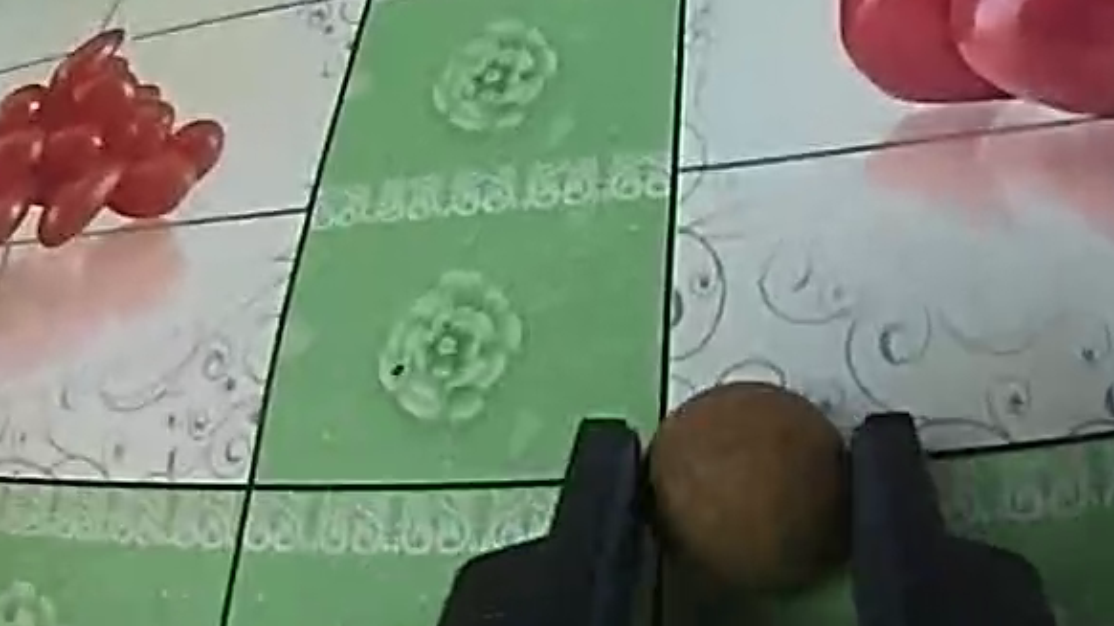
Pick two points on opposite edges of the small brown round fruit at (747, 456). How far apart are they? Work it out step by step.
Physical size ≈ 2.2 cm
Endpoints: (747, 380), (747, 592)
Size in pixels = 592 − 380 = 212 px
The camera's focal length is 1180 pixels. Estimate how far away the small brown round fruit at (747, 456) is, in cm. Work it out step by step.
Depth = focal length × physical size / size in pixels = 1180 × 2.2 / 212 = 12.2 cm
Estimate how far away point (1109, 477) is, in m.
0.122
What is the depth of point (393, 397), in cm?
15.0
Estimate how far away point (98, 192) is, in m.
0.189
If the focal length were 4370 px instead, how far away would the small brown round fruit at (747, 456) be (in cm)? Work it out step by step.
Depth = focal length × physical size / size in pixels = 4370 × 2.2 / 212 = 45.3 cm
